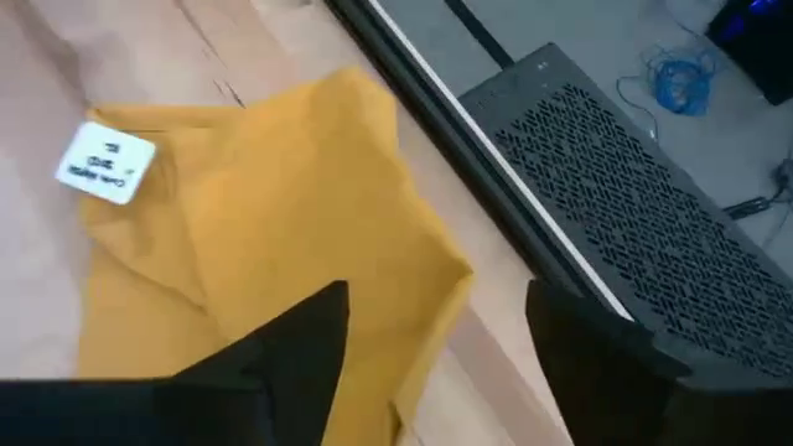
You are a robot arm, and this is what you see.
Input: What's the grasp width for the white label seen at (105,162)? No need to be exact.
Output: 0.04 metres
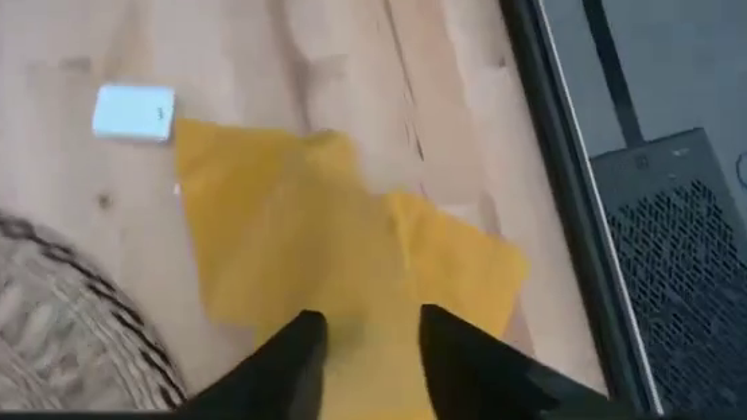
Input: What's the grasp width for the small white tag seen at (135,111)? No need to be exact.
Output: 0.05 metres
